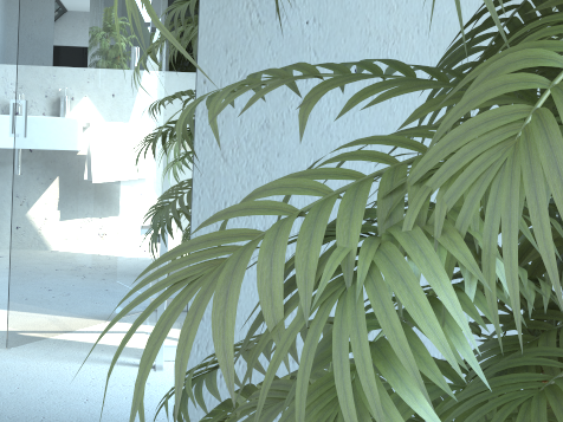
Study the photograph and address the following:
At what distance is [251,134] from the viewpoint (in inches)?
74.0

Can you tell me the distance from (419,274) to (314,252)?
71 millimetres

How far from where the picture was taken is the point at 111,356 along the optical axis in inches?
74.9

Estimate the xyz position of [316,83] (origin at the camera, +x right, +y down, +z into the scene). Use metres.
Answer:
(0.06, -0.23, 1.89)

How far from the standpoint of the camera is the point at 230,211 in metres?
0.72

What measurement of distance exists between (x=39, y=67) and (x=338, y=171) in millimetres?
1213

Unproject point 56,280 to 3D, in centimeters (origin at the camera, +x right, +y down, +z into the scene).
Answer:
(-40, 12, 188)

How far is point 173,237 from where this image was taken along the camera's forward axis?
1896mm

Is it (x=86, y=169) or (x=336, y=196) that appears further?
(x=86, y=169)

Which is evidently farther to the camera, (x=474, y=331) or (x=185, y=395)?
(x=185, y=395)

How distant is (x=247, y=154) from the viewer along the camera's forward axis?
188cm

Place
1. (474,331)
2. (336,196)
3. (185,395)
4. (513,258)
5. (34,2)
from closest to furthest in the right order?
(513,258)
(336,196)
(474,331)
(185,395)
(34,2)

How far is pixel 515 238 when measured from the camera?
0.63 meters

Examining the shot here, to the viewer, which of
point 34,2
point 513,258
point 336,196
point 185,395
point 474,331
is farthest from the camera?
point 34,2

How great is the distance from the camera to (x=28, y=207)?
1856mm

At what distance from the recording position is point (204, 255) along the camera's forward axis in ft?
2.28

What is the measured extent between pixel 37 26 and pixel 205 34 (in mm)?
294

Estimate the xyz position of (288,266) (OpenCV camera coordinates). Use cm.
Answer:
(0, 3, 65)

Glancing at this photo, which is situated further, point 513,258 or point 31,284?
point 31,284

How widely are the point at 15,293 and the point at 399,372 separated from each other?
1.35 meters

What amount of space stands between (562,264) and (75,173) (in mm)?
1167

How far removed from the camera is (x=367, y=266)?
64 cm

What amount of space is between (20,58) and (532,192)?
137 centimetres
